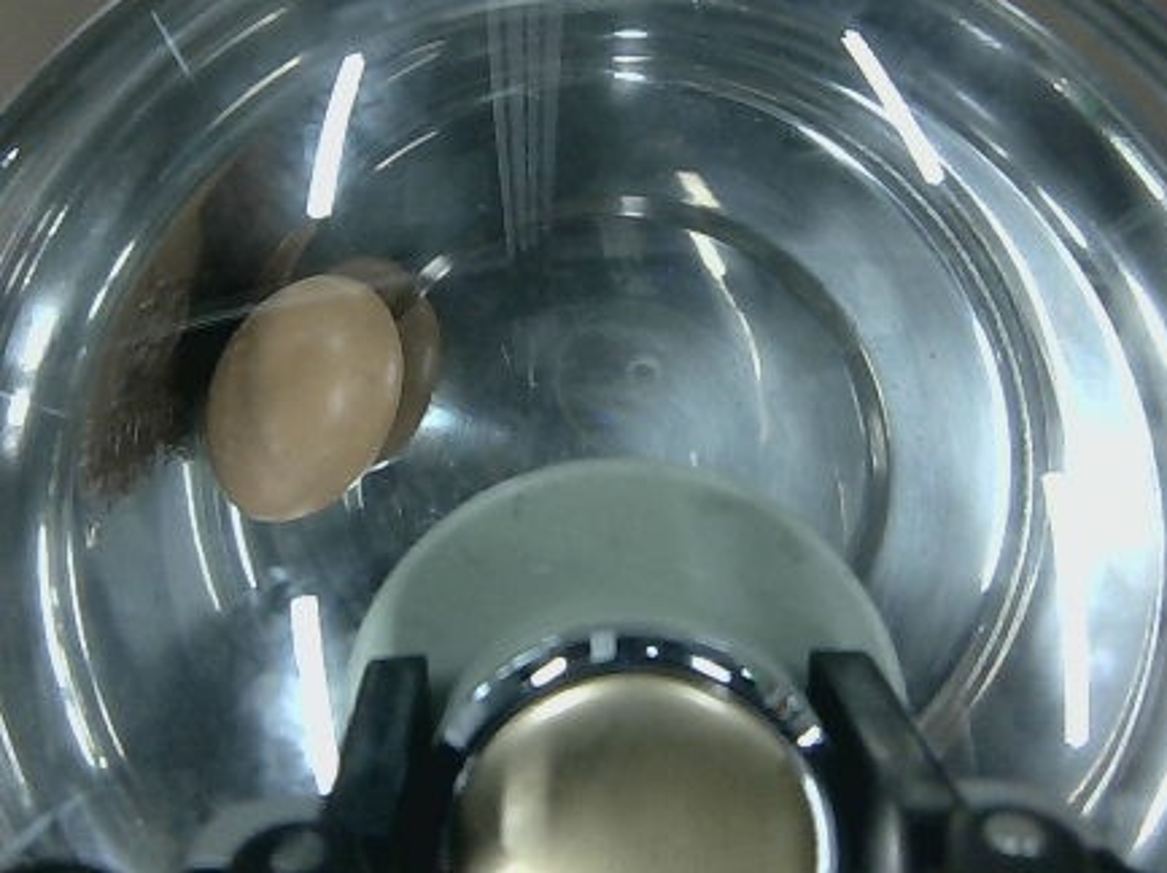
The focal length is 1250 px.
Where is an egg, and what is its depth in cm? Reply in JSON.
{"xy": [305, 392], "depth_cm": 28.0}
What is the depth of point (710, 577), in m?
0.155
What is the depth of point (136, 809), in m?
0.236
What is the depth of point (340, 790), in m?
0.124
